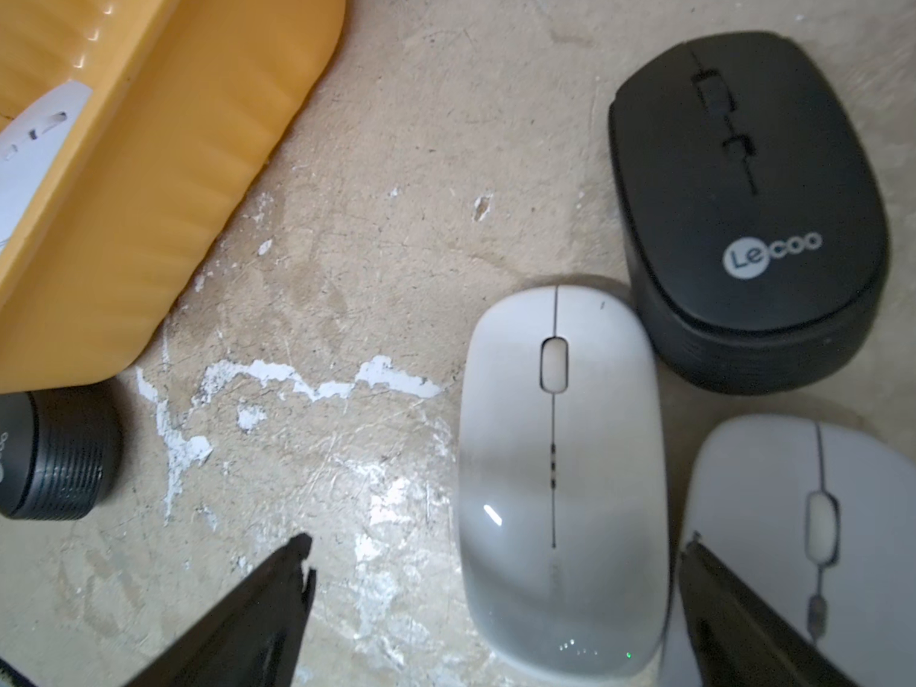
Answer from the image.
How far is the yellow bin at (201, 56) laterally from where the fingertips are? (in cm)
About 10cm to the left, I think.

Does the extended centerline of the gripper come within 1cm of the white mice at (563, 524)? (Y/N)
N

Along the gripper's pointing direction, would the white mice at (563, 524) lie beyond a 3cm advance? (Y/N)
N

Ignoring left-right and up-down, how far ahead of the fingers along the gripper's pointing direction is the yellow bin? (in cm)
Approx. 10cm.

